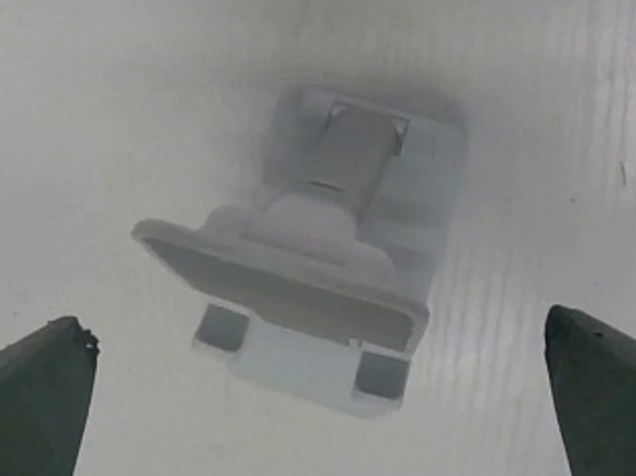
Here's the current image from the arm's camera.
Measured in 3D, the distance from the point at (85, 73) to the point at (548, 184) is 0.165 metres.
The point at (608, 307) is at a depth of 0.261 metres.
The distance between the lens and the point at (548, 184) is 0.256 metres.
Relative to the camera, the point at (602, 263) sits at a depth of 0.258 metres.
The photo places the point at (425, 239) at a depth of 0.269 metres.
